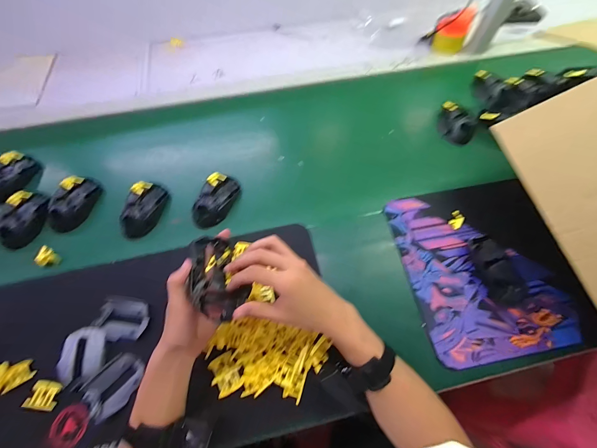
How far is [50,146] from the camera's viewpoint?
61.1cm

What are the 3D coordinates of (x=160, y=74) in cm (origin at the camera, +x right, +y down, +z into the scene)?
(-40.8, -44.3, 82.1)

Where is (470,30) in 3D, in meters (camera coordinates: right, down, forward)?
(0.464, -0.522, 0.749)

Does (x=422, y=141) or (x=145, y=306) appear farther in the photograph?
(x=422, y=141)

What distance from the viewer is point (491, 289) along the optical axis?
1.557ft

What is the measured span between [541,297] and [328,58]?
2.844ft

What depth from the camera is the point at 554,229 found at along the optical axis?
402mm

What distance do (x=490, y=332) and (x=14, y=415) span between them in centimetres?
70.8

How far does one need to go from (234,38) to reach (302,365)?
3.052 feet

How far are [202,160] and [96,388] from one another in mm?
467

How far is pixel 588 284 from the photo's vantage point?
14.39 inches

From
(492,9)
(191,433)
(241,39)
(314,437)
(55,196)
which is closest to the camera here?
(191,433)

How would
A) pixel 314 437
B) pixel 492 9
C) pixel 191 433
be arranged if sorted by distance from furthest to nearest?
pixel 492 9, pixel 314 437, pixel 191 433

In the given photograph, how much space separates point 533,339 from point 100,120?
0.929 m

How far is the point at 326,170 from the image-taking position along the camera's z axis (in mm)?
733

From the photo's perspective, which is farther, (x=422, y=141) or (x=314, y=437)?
(x=422, y=141)

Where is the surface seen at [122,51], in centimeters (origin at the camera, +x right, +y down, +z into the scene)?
(-67.7, -66.5, 106.8)

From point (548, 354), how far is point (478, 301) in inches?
4.66

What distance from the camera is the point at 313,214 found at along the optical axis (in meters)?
0.746

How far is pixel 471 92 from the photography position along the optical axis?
0.696 metres

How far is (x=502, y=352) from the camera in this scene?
0.428 meters

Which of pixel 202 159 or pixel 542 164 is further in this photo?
pixel 202 159

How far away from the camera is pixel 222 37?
0.852 meters
